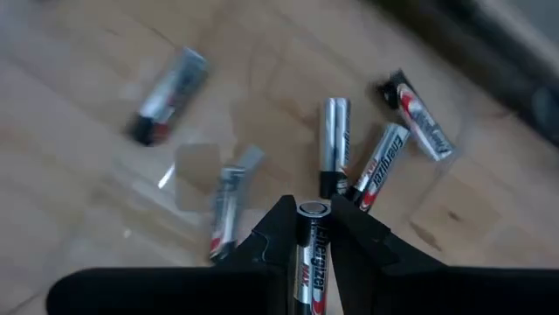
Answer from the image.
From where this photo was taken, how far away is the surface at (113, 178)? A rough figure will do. ~15 cm
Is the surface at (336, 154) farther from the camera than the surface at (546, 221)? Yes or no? no
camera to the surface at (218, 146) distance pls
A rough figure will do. ~15 cm
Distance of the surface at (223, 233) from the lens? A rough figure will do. ~15 cm
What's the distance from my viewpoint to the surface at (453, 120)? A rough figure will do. ~16 cm
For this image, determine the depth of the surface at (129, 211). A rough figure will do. ~16 cm
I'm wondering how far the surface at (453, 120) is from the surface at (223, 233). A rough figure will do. ~14 cm
